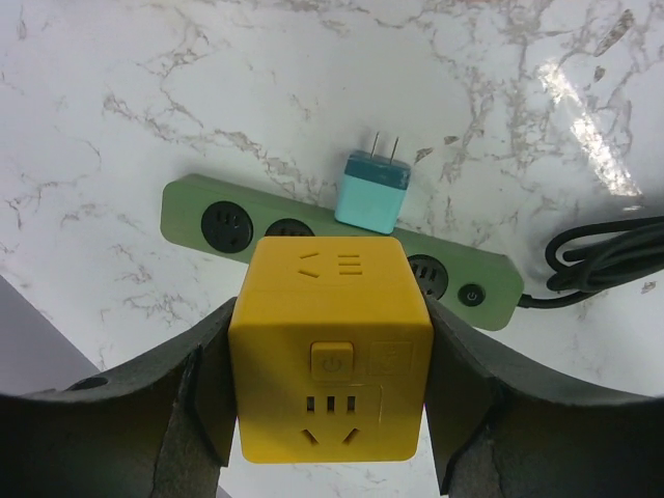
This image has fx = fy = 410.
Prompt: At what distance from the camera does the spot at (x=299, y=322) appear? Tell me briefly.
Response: Depth: 109 mm.

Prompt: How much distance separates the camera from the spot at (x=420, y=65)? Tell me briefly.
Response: Somewhere near 252 mm.

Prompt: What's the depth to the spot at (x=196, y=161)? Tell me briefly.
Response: That's 293 mm.

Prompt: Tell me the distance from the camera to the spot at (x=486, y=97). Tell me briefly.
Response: Roughly 253 mm.

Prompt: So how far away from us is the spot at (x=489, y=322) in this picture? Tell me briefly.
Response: About 274 mm.

